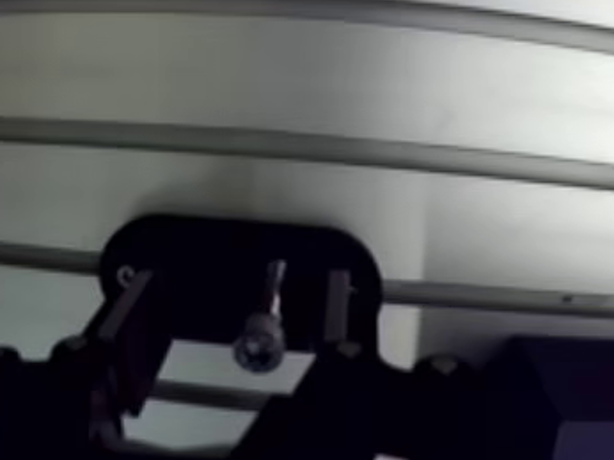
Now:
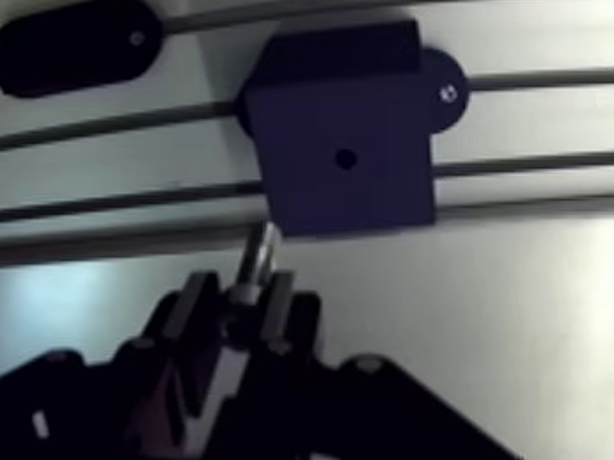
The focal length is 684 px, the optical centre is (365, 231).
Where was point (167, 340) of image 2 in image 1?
on the gripper
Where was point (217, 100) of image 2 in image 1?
hidden
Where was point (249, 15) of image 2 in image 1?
[490, 302]
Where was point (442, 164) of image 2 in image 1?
out of view
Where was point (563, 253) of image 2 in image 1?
out of view
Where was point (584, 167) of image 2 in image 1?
out of view
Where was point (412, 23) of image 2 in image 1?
out of view
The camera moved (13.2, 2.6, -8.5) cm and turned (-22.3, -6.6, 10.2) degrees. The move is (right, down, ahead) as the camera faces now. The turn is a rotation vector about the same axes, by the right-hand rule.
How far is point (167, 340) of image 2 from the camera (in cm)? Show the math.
In image 1: it moves with the camera, so can't triangulate
Depth ≈ 13.8 cm
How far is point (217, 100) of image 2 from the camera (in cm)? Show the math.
In image 1: hidden, so can't triangulate
Depth ≈ 34.9 cm
